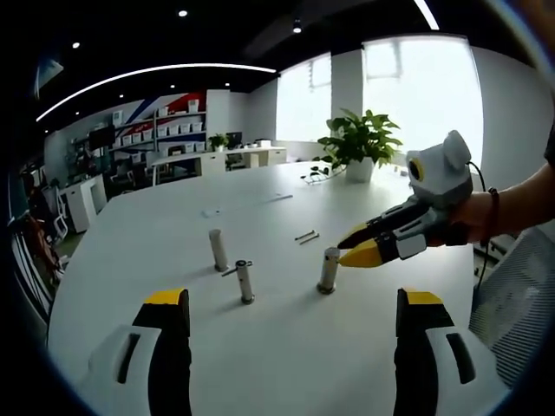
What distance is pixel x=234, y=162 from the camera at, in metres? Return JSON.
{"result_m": 4.38}
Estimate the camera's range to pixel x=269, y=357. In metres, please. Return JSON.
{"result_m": 0.14}
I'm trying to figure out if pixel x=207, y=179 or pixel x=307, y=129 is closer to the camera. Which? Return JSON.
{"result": "pixel x=207, y=179"}
